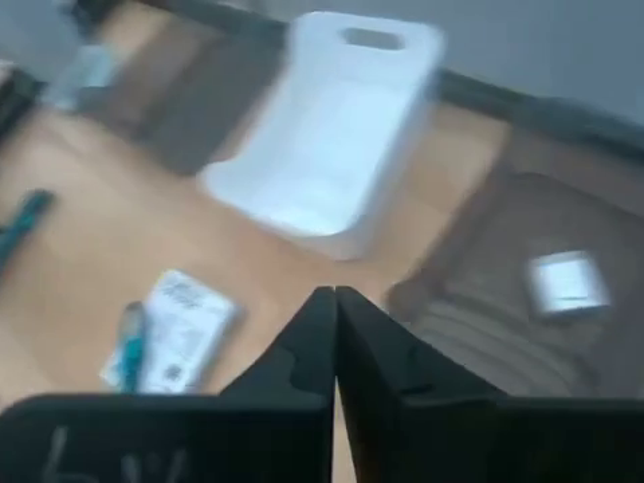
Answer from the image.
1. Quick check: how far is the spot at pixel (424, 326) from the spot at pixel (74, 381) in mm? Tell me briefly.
approx 327 millimeters
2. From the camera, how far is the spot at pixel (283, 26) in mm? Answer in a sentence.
It's 499 millimeters away.
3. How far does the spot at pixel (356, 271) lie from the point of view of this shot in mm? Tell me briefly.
Roughly 372 millimeters.
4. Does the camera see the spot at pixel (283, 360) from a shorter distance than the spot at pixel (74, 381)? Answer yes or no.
yes
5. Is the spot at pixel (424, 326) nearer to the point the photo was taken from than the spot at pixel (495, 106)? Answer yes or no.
yes
